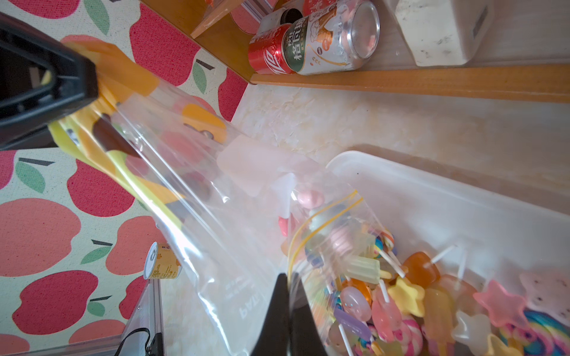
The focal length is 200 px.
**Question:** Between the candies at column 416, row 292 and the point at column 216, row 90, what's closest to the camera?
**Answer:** candies at column 416, row 292

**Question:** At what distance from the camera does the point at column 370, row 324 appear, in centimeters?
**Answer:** 14.5

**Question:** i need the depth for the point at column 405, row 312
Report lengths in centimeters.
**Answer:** 13.5

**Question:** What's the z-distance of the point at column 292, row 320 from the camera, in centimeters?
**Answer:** 6.7

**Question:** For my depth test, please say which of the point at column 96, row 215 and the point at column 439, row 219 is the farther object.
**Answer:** point at column 96, row 215

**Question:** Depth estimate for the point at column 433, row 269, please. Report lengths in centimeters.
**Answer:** 14.4

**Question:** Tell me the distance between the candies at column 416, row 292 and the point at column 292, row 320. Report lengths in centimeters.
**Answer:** 11.2

